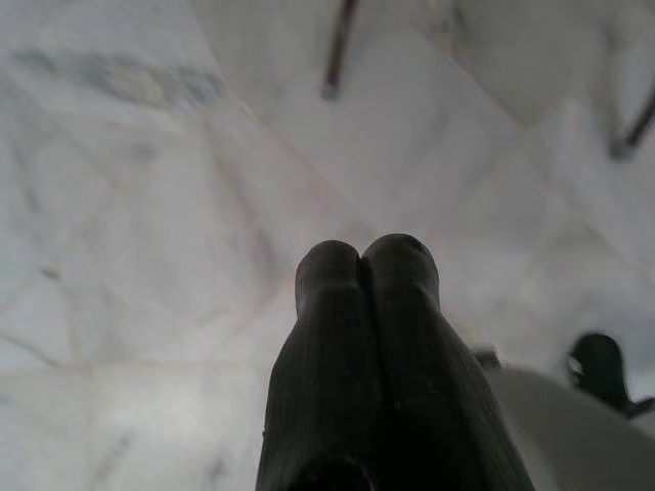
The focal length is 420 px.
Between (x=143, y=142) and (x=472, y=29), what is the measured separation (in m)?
0.573

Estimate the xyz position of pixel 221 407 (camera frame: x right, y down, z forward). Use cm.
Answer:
(-16.9, 25.4, 65.3)

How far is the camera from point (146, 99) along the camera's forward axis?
710 mm

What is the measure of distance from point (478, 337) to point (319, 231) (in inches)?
11.40

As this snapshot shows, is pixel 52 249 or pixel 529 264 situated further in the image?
pixel 52 249

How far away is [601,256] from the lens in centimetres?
62.8

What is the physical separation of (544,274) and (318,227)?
35.2cm

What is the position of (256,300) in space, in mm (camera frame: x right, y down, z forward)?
(-115, 86, 658)

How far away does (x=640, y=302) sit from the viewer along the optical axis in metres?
0.620

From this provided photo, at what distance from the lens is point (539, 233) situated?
0.635 metres

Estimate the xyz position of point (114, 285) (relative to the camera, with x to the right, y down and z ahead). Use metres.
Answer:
(-0.350, 0.066, 0.679)

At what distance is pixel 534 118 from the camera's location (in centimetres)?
65.0

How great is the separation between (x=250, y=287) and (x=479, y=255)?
1.175ft

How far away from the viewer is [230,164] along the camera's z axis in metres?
0.674

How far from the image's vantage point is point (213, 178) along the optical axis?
2.215 feet

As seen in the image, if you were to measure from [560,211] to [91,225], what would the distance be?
0.750 m

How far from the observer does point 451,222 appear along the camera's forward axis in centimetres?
64.3

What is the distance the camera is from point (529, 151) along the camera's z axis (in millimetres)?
645

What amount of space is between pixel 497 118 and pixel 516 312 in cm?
30.2
